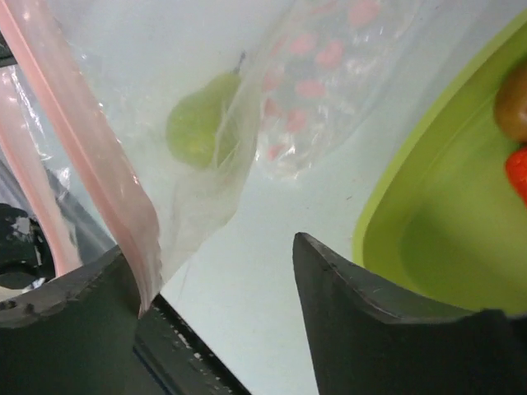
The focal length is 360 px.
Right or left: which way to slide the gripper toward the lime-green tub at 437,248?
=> right
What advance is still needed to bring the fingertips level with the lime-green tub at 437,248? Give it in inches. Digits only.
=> 3.1
